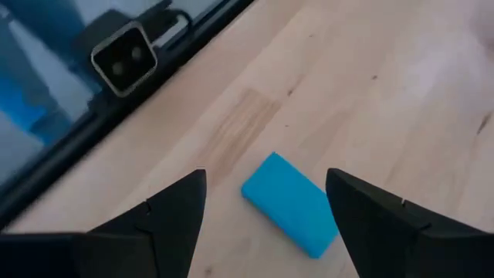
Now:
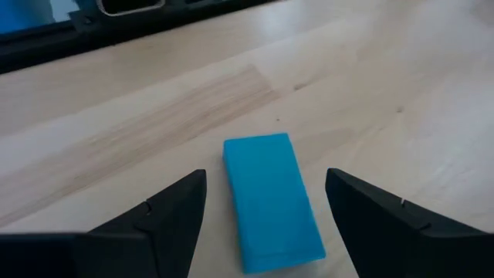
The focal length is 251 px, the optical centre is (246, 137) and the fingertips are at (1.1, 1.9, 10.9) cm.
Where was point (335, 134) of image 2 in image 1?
[331, 121]
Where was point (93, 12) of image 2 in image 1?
[108, 95]
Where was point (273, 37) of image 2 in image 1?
[253, 53]
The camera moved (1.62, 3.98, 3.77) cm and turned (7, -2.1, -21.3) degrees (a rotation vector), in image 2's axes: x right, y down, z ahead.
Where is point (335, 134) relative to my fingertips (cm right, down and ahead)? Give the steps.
Match in image 1: (331, 121)
Lens distortion: small
Corrected for the turn = (331, 121) rotated by (-7, 2.1, 21.3) degrees = (336, 185)
Disparity in y = 185 - 134 = 51 px
Pixels from centre = 185 - 137 = 48 px
Depth = (focal length * move down - pixels from centre * move ahead) / disparity = (251 * 3.98 - 48 * 3.77) / 51 = (998.98 - 180.96) / 51 = 818.02 / 51 = 16.0 cm
Right of the camera = (x - centre x) * depth / focal length = (335 - 246) * 16.0 / 251 = 5.7 cm
Down from the camera = (y - centre y) * depth / focal length = (134 - 137) * 16.0 / 251 = -0.2 cm
Offset = (right, down, depth) - fingertips = (5.7, -0.2, 16.0) - (1.1, 1.9, 10.9) = (4.6, -2.1, 5.1) cm
If I closed now, would that point be between the fingertips? no
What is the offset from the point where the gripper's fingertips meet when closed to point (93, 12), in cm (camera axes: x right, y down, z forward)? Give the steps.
Match in image 1: (108, 95)
Lens distortion: small
Corrected for the turn = (108, 95) rotated by (-7, 2.1, 21.3) degrees = (141, 82)
Disparity in y = 82 - 12 = 70 px
Pixels from centre = 82 - 137 = -55 px
Depth = (focal length * move down - pixels from centre * move ahead) / disparity = (251 * 3.98 - (-55) * 3.77) / 70 = (998.98 - (-207.35)) / 70 = 1206.33 / 70 = 17.2 cm
Right of the camera: about -10.6 cm
Down from the camera: about -8.6 cm
Offset = (right, down, depth) - fingertips = (-10.6, -8.6, 17.2) - (1.1, 1.9, 10.9) = (-11.7, -10.5, 6.3) cm
If I closed now, would that point be between the fingertips? no
